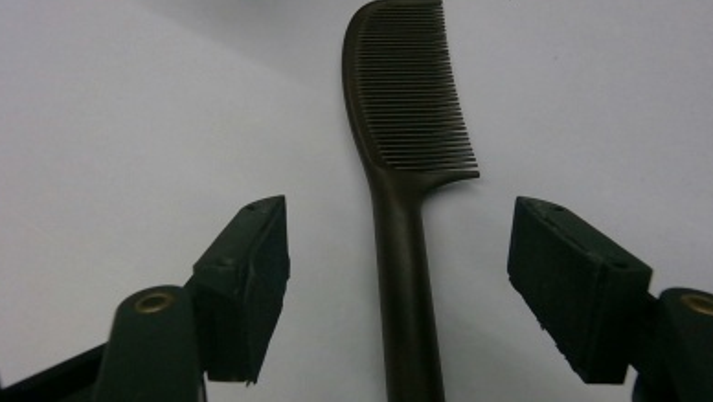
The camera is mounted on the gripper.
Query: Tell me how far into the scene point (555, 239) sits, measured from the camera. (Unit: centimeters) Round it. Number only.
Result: 8
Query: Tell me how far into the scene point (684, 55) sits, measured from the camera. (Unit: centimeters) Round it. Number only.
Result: 19
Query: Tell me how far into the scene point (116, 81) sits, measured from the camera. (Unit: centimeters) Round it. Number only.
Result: 20
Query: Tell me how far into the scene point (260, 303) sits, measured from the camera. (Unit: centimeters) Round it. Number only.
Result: 8
